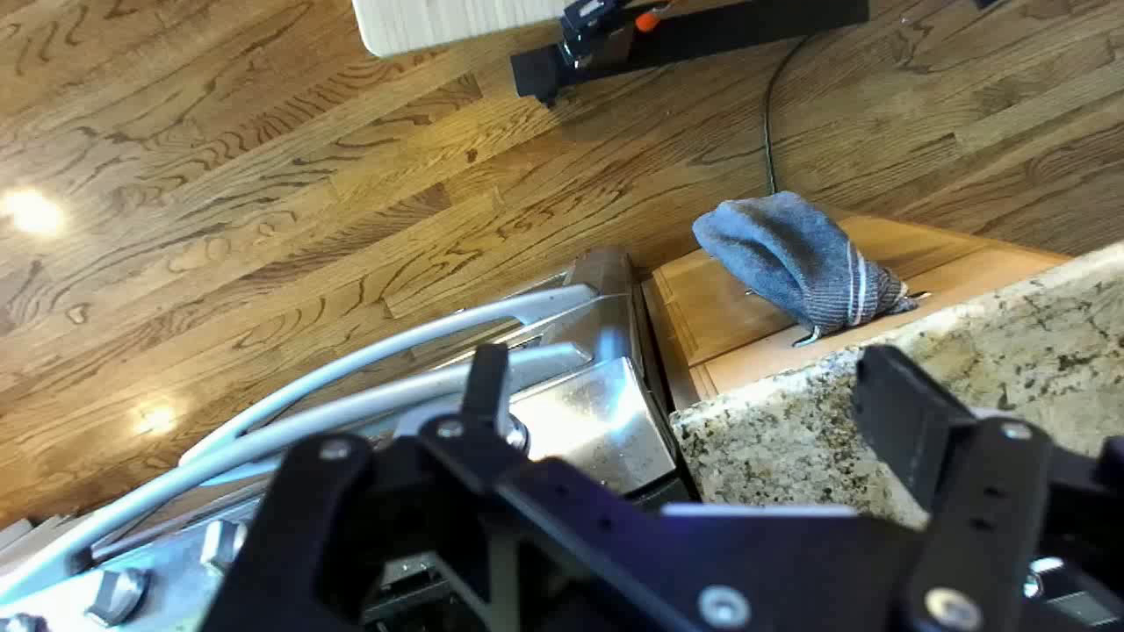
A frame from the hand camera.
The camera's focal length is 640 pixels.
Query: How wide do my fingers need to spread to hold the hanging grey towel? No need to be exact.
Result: 103 millimeters.
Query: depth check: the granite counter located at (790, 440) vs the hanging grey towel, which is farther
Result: The hanging grey towel.
